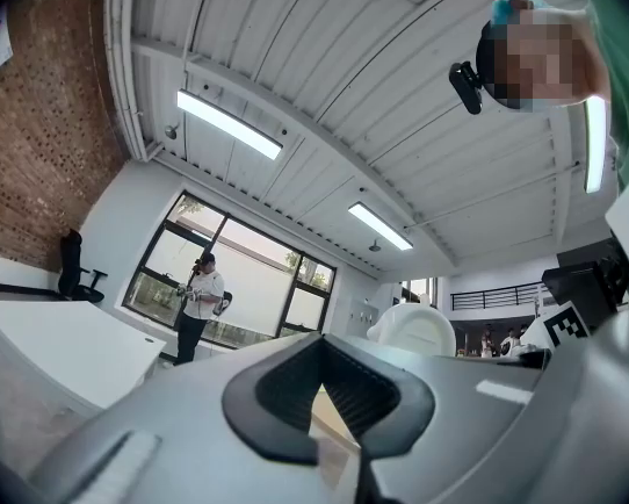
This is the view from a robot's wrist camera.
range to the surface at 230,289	2.80 meters.
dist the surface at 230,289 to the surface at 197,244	0.94 meters.
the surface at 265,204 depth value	2.99 meters.
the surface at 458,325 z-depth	6.04 meters.
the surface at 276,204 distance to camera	2.93 meters.
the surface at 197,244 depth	2.62 meters.
